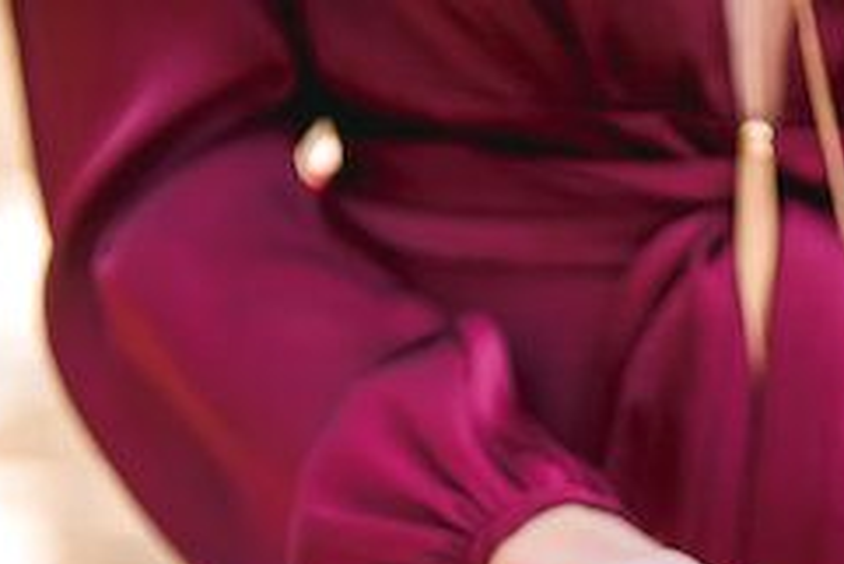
From the viewpoint of this photo, the gold tassel pendant at (758, 232) is 4 ft away.
